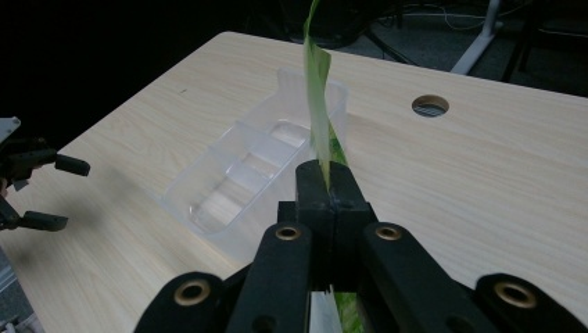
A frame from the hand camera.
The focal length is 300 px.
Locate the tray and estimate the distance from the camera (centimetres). 246,167, 42 centimeters
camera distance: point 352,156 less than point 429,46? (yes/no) Yes.
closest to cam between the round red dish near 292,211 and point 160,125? Round red dish not visible.
